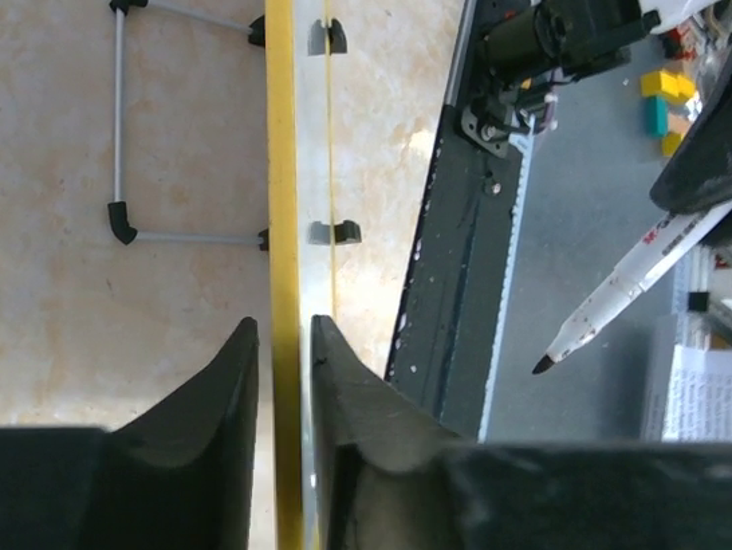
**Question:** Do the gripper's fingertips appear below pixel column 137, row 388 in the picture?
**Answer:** no

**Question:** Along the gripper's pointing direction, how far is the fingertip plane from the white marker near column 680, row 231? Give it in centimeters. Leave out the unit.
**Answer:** 1.8

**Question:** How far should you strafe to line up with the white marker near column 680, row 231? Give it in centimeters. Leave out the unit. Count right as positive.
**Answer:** 10.1

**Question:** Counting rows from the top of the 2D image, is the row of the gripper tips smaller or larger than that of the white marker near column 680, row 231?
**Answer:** larger

